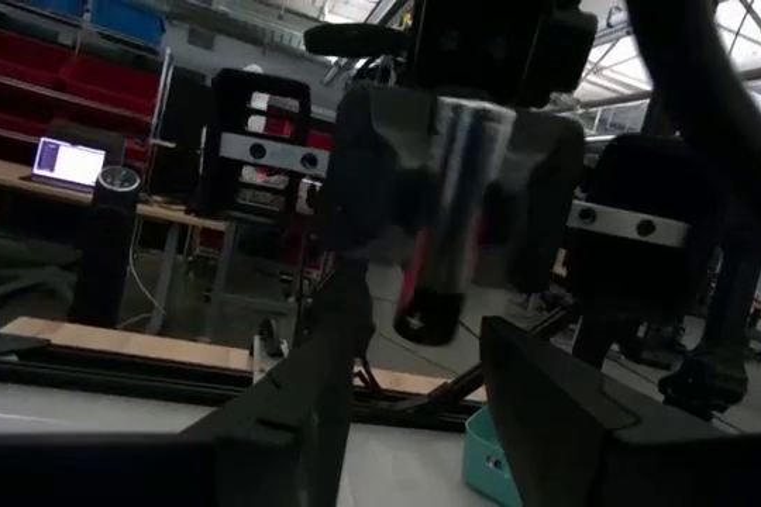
left or right of the jaws: the teal bin @ (486, 478)
Tell me briefly. -> Right, as far as I can tell.
Range to the teal bin @ (486, 478)? Roughly is fine. Tell me briefly. -> Roughly 47cm from the viewpoint.
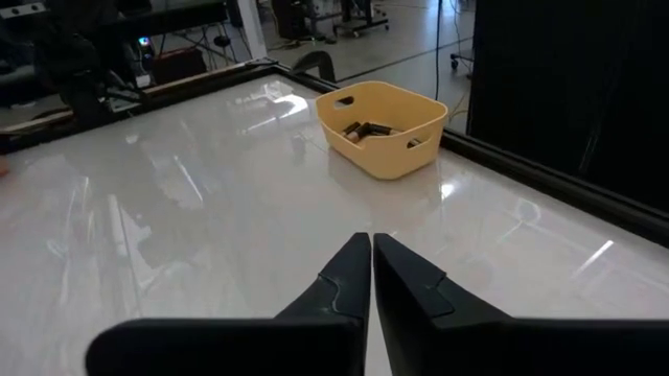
left or right of the jaws: the yellow plastic bin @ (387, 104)
Tell me briefly. -> Right, as far as I can tell.
Range to the yellow plastic bin? Roughly is fine. Tell me briefly. -> Roughly 46cm from the viewpoint.
